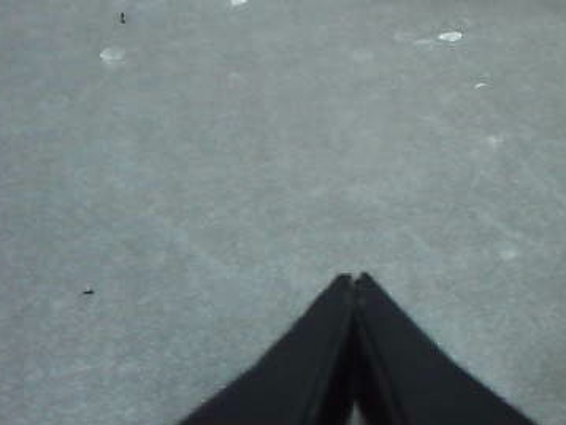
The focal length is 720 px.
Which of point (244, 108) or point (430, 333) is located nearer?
point (430, 333)

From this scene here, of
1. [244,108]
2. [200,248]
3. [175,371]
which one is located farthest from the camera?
[244,108]

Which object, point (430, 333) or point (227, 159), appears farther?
point (227, 159)

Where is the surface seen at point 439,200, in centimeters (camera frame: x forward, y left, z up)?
(32.0, -7.1, 0.5)

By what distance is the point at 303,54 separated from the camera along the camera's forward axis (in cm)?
42.7

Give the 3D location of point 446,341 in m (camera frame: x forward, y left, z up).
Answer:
(0.261, -0.059, -0.047)

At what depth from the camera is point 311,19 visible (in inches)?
18.20

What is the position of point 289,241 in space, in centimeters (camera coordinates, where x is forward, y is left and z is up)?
(30.6, -0.3, -1.2)

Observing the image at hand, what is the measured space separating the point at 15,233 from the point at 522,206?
8.63 inches

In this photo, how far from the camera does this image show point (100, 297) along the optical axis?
0.291 meters

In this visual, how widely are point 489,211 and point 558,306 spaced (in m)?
0.058

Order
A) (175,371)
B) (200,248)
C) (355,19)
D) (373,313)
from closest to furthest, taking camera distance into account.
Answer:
(373,313), (175,371), (200,248), (355,19)

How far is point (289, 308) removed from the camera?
0.279 m

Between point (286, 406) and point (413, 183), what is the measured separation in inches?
9.96

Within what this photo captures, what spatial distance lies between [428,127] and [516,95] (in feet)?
0.195

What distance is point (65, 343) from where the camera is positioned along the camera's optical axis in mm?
275

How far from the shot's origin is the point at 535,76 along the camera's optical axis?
15.53 inches

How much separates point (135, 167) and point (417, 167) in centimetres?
13.5

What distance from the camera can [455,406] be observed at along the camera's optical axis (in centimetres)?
8.4

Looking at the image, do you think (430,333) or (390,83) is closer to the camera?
(430,333)

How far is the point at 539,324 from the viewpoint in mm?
264

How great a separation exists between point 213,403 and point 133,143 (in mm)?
291

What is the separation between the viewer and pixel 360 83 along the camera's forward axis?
0.400 m
